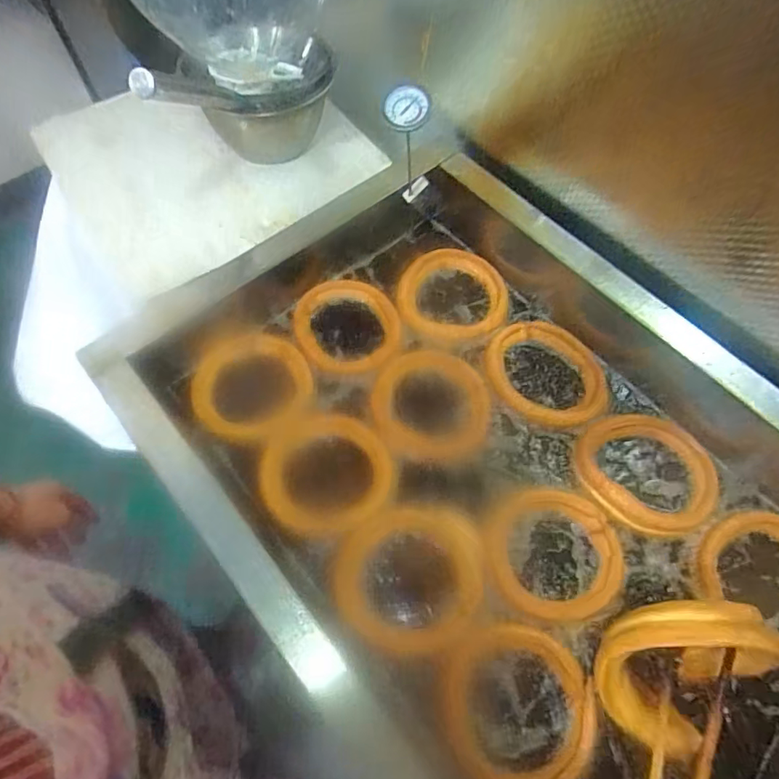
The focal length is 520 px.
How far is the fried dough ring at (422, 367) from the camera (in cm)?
66.7
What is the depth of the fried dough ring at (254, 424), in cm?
66.4
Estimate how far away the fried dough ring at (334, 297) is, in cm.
70.6
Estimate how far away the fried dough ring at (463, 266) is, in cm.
73.2
